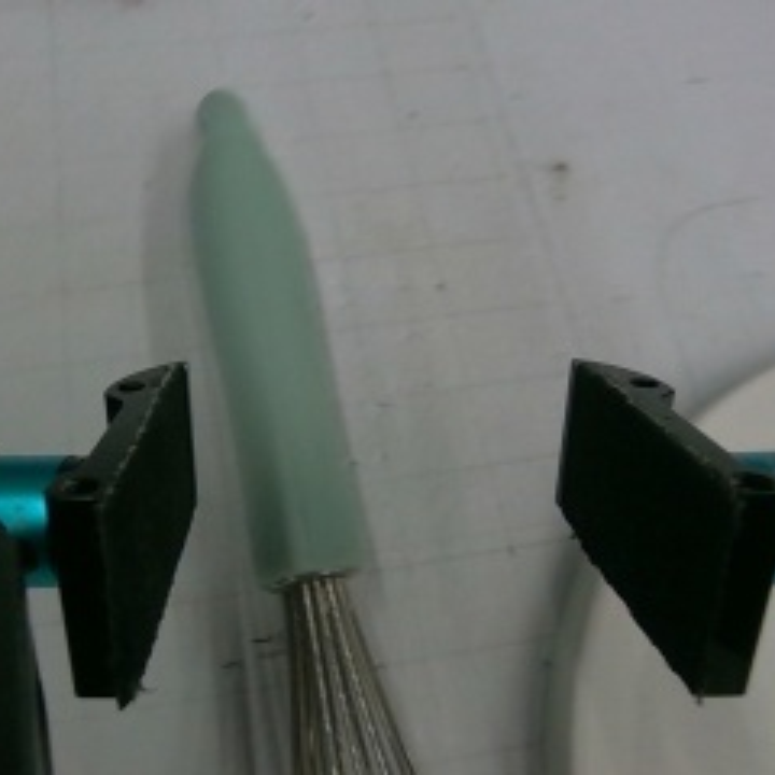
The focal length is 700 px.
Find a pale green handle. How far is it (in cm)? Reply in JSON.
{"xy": [305, 502], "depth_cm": 15.2}
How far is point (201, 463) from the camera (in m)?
0.162
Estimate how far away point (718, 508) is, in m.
0.070
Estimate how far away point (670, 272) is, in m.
0.185
